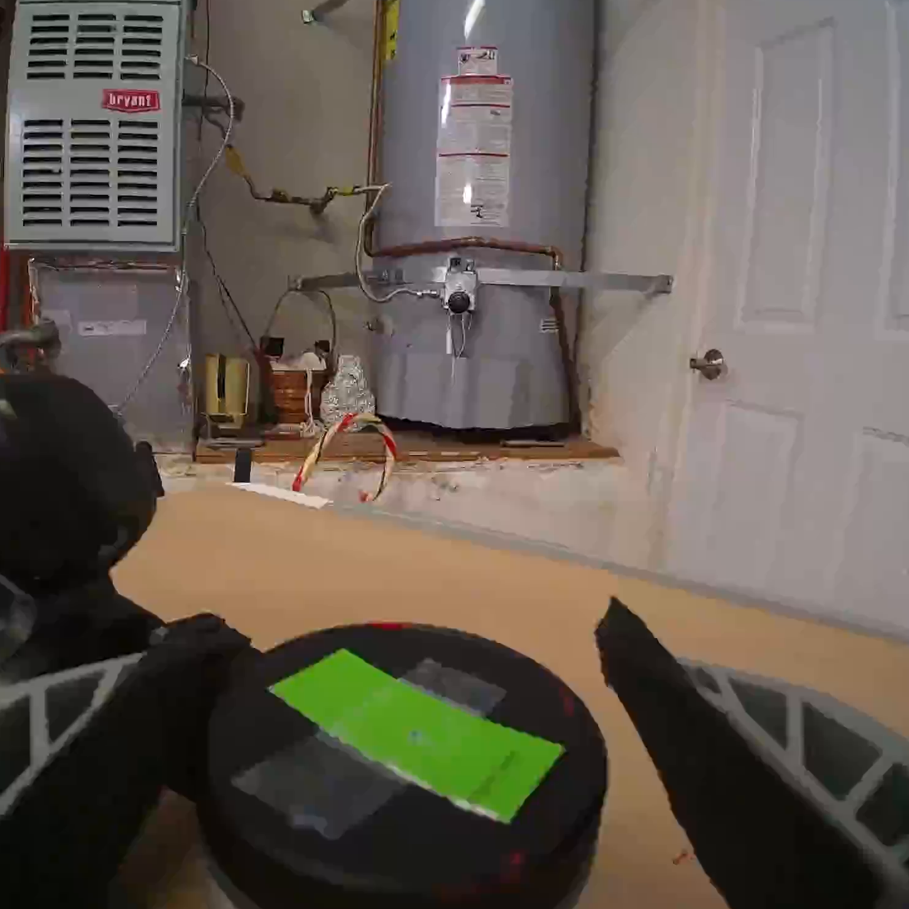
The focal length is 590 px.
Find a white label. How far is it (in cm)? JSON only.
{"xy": [86, 325], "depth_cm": 133.7}
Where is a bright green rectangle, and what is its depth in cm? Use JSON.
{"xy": [484, 764], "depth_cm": 9.4}
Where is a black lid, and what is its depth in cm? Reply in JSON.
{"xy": [424, 874], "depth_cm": 7.6}
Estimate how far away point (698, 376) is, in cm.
142.4
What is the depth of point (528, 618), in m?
0.307
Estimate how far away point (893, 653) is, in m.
0.283
